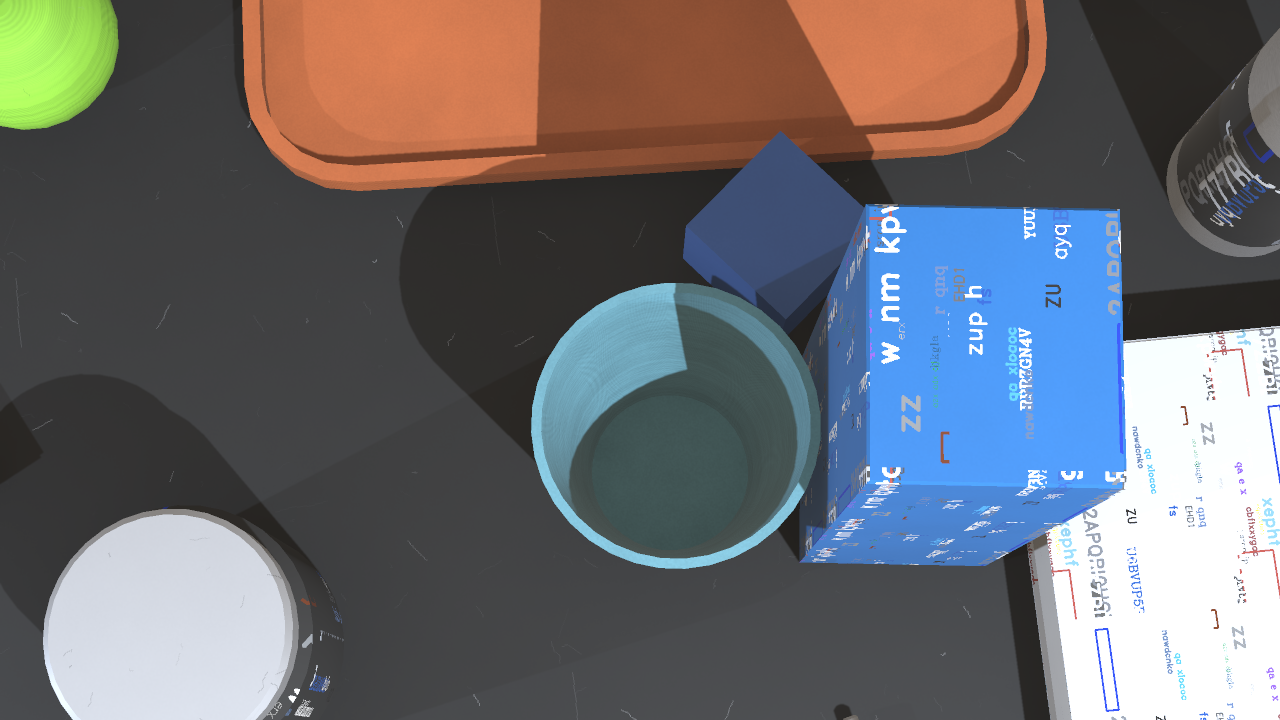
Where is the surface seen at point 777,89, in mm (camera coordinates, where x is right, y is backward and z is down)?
(50, -747, -98)

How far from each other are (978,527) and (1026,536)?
1.11 inches

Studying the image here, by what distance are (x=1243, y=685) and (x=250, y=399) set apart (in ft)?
1.155

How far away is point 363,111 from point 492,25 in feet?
0.186

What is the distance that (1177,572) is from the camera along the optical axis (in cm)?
68.2

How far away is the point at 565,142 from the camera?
0.743 metres

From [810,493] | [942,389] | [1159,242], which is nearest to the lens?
[942,389]

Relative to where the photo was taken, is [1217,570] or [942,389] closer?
[942,389]

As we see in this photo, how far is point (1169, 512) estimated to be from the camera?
2.251 ft

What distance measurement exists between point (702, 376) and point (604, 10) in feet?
0.486

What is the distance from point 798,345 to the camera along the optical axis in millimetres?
732

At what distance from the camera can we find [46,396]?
2.389ft

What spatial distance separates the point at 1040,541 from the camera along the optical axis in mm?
705

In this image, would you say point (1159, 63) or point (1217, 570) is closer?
point (1217, 570)

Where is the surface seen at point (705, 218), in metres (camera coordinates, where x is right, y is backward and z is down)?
(0.022, -0.693, -0.048)

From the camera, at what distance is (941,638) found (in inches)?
28.06

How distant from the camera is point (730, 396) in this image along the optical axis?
0.699 metres
